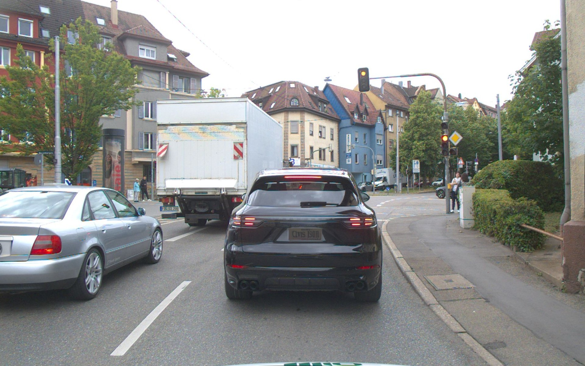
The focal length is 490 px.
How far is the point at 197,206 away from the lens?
43.5 ft

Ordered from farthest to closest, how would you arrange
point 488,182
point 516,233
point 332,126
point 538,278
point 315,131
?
point 332,126 → point 315,131 → point 488,182 → point 516,233 → point 538,278

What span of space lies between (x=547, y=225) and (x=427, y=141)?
185 ft

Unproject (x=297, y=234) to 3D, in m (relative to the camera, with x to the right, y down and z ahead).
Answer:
(0.01, 0.58, 5.51)

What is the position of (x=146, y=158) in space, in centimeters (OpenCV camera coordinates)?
(-1625, -225, 5297)

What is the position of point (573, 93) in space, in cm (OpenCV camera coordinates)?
(355, -105, 631)

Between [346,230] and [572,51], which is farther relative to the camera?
[572,51]

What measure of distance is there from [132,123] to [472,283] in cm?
5082

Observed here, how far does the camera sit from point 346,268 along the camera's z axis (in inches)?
220

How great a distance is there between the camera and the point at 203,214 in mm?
13361

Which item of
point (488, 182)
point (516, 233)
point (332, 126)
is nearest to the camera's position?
point (516, 233)

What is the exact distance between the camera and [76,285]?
19.2ft

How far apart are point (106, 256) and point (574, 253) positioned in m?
5.93

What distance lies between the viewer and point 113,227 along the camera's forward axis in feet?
22.5

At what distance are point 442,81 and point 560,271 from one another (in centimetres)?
1449

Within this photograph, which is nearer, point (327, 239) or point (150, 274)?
point (327, 239)

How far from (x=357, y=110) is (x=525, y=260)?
72575 millimetres

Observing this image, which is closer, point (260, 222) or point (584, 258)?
point (260, 222)

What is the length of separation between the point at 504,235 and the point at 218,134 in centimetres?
747

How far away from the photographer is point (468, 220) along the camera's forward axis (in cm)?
1291

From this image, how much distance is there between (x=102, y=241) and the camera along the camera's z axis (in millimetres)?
6460

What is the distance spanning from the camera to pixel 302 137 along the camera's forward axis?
227 ft

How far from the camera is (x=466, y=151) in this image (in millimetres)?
69812
